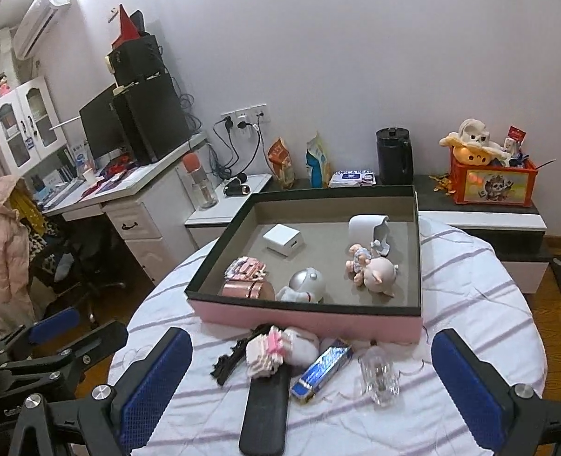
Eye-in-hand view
Estimate the true distance between the surface at x=459, y=197 and the surface at x=524, y=282. Report lengths in cm. No need to be exact. Leave out the unit. 46
Is the surface at x=414, y=28 in front of the surface at x=334, y=54, as seen from the camera? Yes or no? yes
quick q: the surface at x=459, y=197 farther from cam than the surface at x=236, y=198? Yes or no? no
Compute the depth of the surface at x=524, y=282 in camera coordinates. Report lengths in cm. No need to be exact. Leave out the unit. 81
the depth at the surface at x=100, y=271 in cm? No need to be exact. Leave out the unit. 155
Distance of the surface at x=145, y=342 from the lens in cm? No need to be exact. Leave out the unit. 37
The surface at x=100, y=271 from the surface at x=334, y=54, distance in cm? No need to be exact. Leave out the unit. 174
